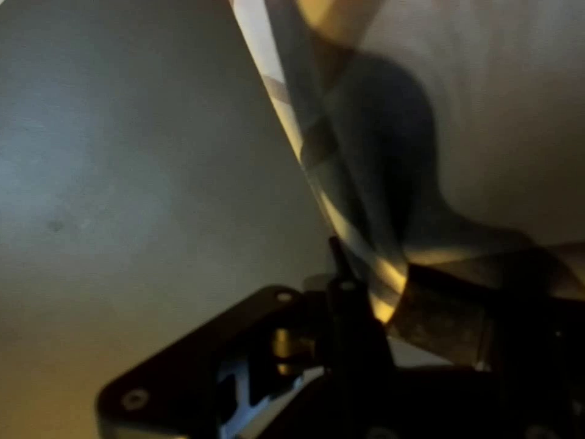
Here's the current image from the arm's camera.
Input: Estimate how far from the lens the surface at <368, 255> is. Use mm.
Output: 140 mm
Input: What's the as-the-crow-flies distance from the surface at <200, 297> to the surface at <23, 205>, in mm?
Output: 617 mm
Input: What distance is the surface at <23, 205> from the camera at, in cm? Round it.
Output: 133 cm
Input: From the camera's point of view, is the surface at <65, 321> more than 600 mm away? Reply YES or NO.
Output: YES
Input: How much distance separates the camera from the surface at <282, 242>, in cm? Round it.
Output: 151 cm
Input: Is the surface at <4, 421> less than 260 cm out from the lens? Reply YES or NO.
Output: YES
